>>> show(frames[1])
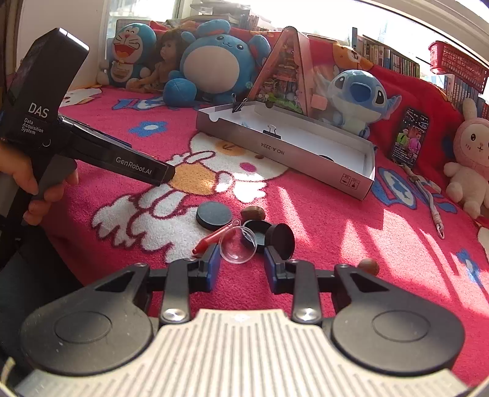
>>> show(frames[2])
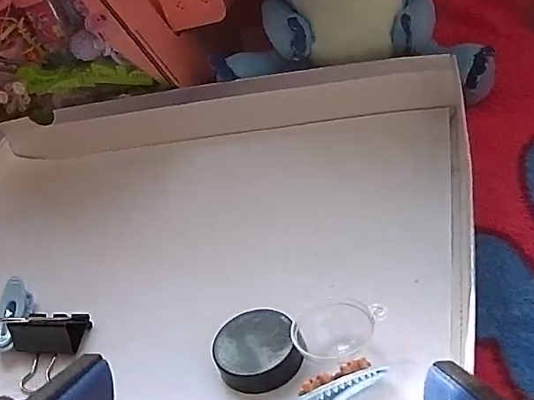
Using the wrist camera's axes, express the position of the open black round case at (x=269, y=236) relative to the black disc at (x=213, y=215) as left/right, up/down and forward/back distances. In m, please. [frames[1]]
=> Right: 0.047 m, then down: 0.014 m, then back: 0.031 m.
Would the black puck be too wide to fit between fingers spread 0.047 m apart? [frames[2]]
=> No.
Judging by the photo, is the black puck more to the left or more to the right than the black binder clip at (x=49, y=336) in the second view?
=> Right.
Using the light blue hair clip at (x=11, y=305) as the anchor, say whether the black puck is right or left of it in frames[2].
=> Right.
